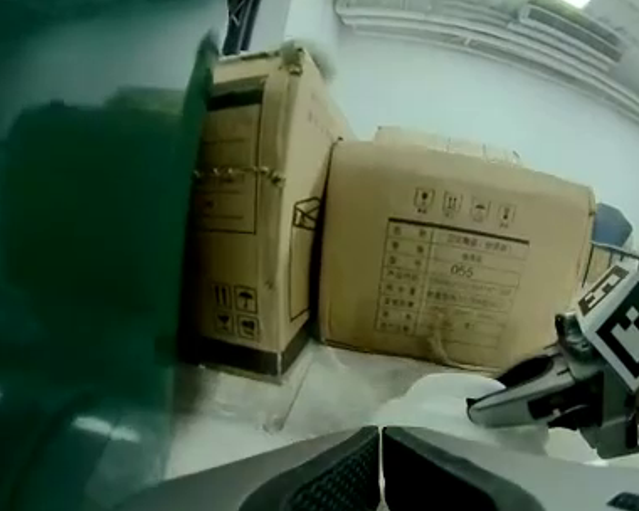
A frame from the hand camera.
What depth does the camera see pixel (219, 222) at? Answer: around 411 mm
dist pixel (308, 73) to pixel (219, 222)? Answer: around 260 mm
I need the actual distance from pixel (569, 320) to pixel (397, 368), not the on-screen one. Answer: around 378 mm
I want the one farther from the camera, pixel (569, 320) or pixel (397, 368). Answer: pixel (397, 368)
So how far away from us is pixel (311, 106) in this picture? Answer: around 386 mm
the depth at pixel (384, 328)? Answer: around 513 mm
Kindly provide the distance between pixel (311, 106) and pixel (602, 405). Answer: around 500 mm
